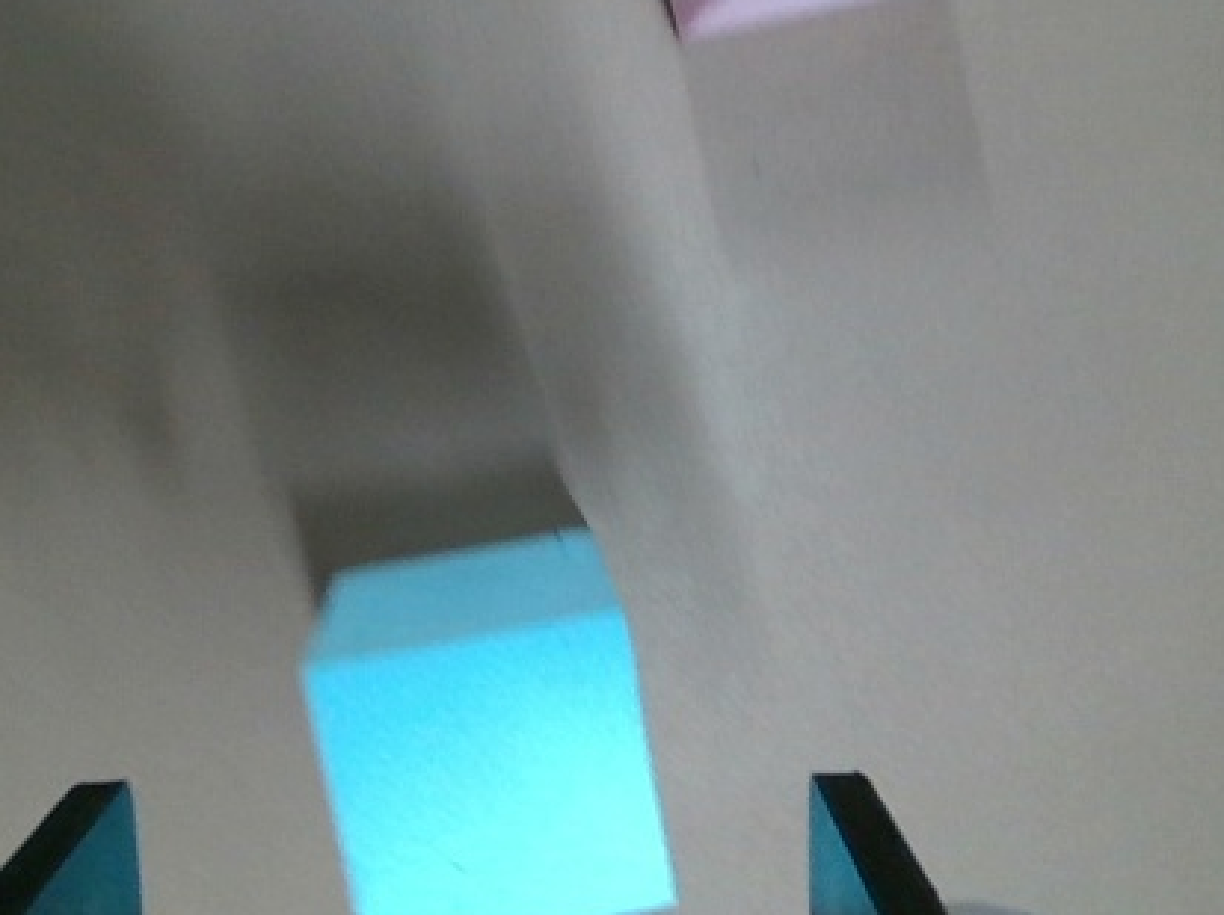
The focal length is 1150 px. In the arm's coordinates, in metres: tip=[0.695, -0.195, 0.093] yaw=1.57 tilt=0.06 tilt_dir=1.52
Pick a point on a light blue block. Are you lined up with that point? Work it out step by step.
Light blue block: pixel (469, 679)
Where the gripper would land: (476, 706)
Error right in the picture ≈ -0.001 m
Error up in the picture ≈ 0.005 m
Picture right, in the arm's axes = (cos(yaw), sin(yaw)) = (cos(1.57), sin(1.57)) = (0.001, 1.000)
Picture up, in the arm's axes = (-sin(yaw), cos(yaw)) = (-1.000, 0.001)
Move = error right × picture right + error up × picture up = -0.001 × (0.001, 1.000) + 0.005 × (-1.000, 0.001) = (-0.005, -0.001) m
Goal = tip + move = (0.695, -0.195) + (-0.005, -0.001) = (0.690, -0.196) m
Length of the move = √((-0.005)² + (-0.001)²) = 0.005 m
Lined up (within 0.02 m)? 0.005 < 0.02, so yes
